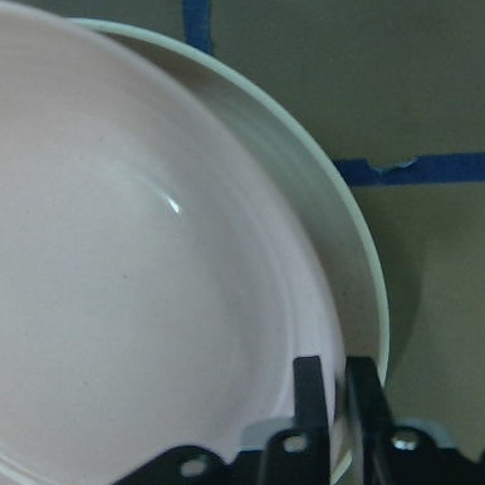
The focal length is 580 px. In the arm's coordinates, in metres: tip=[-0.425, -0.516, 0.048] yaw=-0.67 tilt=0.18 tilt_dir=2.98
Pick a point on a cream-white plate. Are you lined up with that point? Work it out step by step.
Cream-white plate: pixel (104, 293)
Where the gripper would land: (331, 394)
Gap right in the picture ~ -0.080 m
Gap up in the picture ~ 0.013 m
Picture right, in the arm's axes = (cos(yaw), sin(yaw)) = (cos(-0.67), sin(-0.67)) = (0.784, -0.621)
Picture up, in the arm's axes = (-sin(yaw), cos(yaw)) = (0.621, 0.784)
Move = gap right * picture right + gap up * picture up = -0.080 * (0.784, -0.621) + 0.013 * (0.621, 0.784) = (-0.055, 0.060) m
Target = tip + move = (-0.425, -0.516) + (-0.055, 0.060) = (-0.480, -0.456) m
Distance to move = sqrt((-0.055)**2 + 0.060**2) = 0.081 m
Lined up (within 0.02 m)? 0.081 >= 0.02, so no
